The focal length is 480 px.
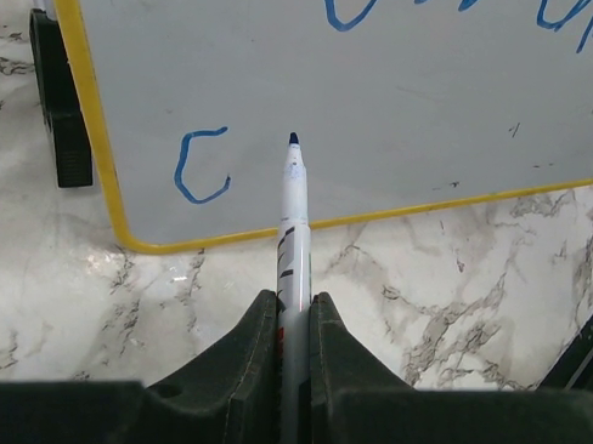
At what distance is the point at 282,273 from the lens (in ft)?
0.443

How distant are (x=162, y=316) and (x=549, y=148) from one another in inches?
8.48

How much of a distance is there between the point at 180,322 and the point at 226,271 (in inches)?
1.32

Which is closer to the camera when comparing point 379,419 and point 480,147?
point 379,419

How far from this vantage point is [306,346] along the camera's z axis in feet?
0.395

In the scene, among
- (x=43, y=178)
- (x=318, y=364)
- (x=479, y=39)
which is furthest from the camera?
(x=43, y=178)

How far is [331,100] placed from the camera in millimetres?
179

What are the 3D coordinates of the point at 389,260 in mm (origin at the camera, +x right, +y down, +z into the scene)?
(57, 24, 291)

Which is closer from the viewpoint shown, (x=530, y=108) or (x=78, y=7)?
(x=78, y=7)

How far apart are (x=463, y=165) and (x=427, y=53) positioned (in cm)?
8.0

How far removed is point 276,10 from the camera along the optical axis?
0.477ft

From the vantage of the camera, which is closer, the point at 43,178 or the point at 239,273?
the point at 43,178

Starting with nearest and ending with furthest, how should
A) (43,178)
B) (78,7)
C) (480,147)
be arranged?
(78,7) < (43,178) < (480,147)

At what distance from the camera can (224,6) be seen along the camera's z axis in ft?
0.459

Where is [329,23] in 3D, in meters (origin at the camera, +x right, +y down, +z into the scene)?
(0.011, -0.063, 0.154)

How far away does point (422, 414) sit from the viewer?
33mm

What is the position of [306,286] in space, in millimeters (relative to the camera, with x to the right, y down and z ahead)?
(3, 18, 134)

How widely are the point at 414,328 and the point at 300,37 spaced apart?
0.639 ft

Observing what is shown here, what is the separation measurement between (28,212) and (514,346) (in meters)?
0.310

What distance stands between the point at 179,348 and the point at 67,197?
0.082 metres

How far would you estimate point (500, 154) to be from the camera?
9.47 inches

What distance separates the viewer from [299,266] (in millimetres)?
134

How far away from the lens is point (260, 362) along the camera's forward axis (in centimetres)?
9.3
